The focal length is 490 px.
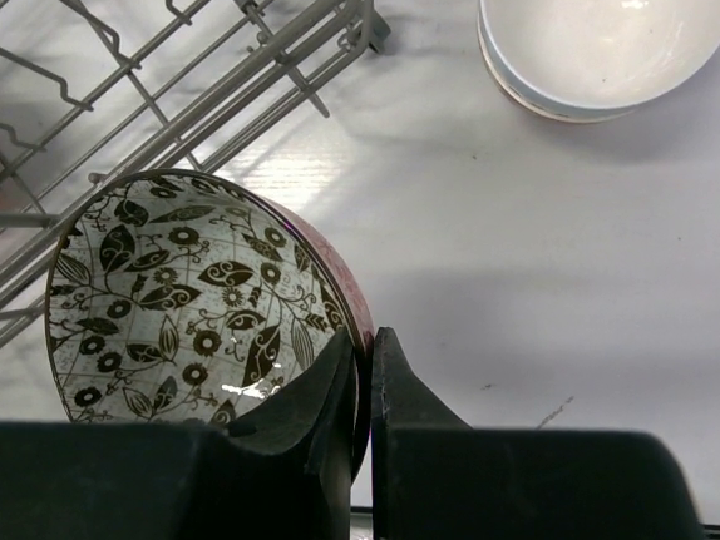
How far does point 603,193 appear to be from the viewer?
31.6 cm

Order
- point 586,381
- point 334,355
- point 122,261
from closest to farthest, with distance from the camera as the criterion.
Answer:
point 334,355 < point 122,261 < point 586,381

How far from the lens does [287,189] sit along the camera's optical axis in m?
0.349

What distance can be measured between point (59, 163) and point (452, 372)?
12.56 inches

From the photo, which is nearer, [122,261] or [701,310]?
[122,261]

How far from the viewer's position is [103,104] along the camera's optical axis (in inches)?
14.25

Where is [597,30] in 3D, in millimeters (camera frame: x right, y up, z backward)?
(144, 145, -292)

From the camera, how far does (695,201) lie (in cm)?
30.8

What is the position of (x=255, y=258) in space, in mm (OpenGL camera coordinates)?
(-38, 4, -180)

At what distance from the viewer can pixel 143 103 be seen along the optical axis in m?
0.354

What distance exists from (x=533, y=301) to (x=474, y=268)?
0.045 m

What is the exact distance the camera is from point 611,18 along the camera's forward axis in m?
0.285

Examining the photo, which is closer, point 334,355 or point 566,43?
point 334,355

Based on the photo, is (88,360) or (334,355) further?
(88,360)

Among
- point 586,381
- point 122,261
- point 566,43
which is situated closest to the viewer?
point 122,261

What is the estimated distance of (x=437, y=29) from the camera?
327 millimetres

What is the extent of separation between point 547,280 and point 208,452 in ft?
1.055

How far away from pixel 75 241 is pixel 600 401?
0.316 metres

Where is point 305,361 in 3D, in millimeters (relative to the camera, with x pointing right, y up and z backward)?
(-20, -34, -184)

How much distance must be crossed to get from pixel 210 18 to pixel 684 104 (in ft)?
1.056

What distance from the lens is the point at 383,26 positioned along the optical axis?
316mm

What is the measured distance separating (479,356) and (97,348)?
9.28 inches

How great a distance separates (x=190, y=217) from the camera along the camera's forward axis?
0.175m
